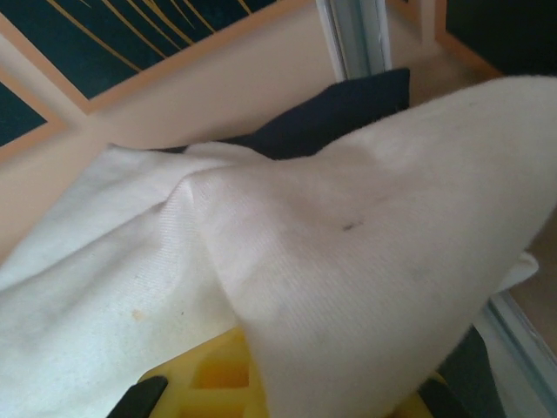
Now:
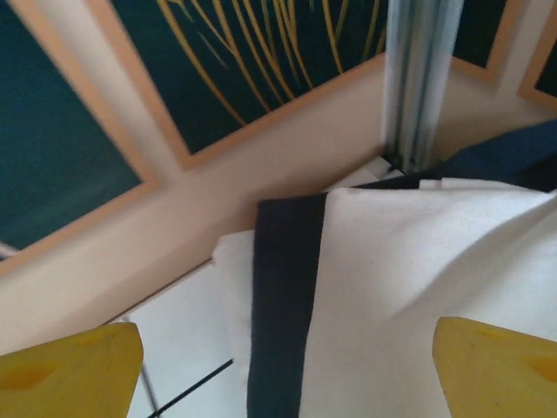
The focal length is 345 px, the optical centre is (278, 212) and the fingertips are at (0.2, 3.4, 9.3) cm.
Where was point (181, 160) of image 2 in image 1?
[79, 104]
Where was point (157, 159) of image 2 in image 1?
[53, 101]
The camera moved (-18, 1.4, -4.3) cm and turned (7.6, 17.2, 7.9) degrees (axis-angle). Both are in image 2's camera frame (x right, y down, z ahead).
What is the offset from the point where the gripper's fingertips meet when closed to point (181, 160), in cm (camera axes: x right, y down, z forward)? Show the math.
Same point in image 1: (79, 104)
Lens distortion: small
Without the rotation = (79, 104) rotated by (-7.6, -17.2, -7.9) degrees = (-98, 173)
Disparity in x = -98 - 181 = -279 px
Pixels from centre = -98 - 278 = -376 px
Depth = (focal length * move right - pixels from centre * move ahead) / disparity = (345 * (-18) - (-376) * (-4.3)) / (-279) = (-6210 - 1616.8) / (-279) = -7826.8 / (-279) = 28.1 cm
Right of the camera = (x - centre x) * depth / focal length = (181 - 278) * 28.1 / 345 = -7.9 cm
Down from the camera = (y - centre y) * depth / focal length = (160 - 212) * 28.1 / 345 = -4.2 cm
Offset = (right, down, depth) - fingertips = (-7.9, -4.2, 28.1) - (0.2, 3.4, 9.3) = (-8.1, -7.6, 18.8) cm
Between the fingers? no
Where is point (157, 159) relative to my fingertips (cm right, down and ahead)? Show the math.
Same point in image 1: (53, 101)
Lens distortion: small
Without the rotation = (53, 101) rotated by (-7.6, -17.2, -7.9) degrees = (-141, 172)
Disparity in x = -141 - 157 = -298 px
Pixels from centre = -141 - 278 = -419 px
Depth = (focal length * move right - pixels from centre * move ahead) / disparity = (345 * (-18) - (-419) * (-4.3)) / (-298) = (-6210 - 1801.7) / (-298) = -8011.7 / (-298) = 26.9 cm
Right of the camera = (x - centre x) * depth / focal length = (157 - 278) * 26.9 / 345 = -9.4 cm
Down from the camera = (y - centre y) * depth / focal length = (159 - 212) * 26.9 / 345 = -4.1 cm
Offset = (right, down, depth) - fingertips = (-9.4, -4.1, 26.9) - (0.2, 3.4, 9.3) = (-9.6, -7.5, 17.6) cm
Between the fingers? no
